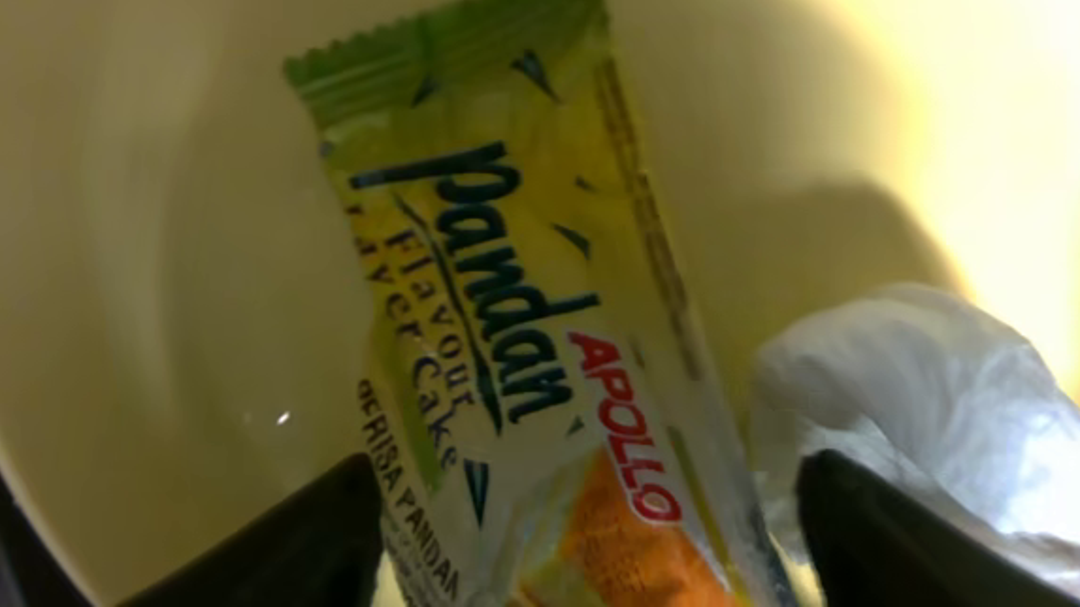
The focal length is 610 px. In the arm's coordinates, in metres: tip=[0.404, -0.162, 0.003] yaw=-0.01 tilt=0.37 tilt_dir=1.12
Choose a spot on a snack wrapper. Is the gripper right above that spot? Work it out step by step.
Snack wrapper: at (553, 445)
Spot straight below the gripper: (583, 485)
Offset right in the picture ≈ -0.006 m
Offset up in the picture ≈ 0.011 m
Picture right, in the arm's axes = (cos(yaw), sin(yaw)) = (cos(-0.01), sin(-0.01)) = (1.000, -0.010)
Picture up, in the arm's axes = (-sin(yaw), cos(yaw)) = (0.010, 1.000)
Move = offset right × picture right + offset up × picture up = -0.006 × (1.000, -0.010) + 0.011 × (0.010, 1.000) = (-0.006, 0.011) m
Goal = tip + move = (0.404, -0.162) + (-0.006, 0.011) = (0.398, -0.151) m
Length of the move = √((-0.006)² + 0.011²) = 0.013 m
Lined up (within 0.02 m)? 0.013 < 0.02, so yes
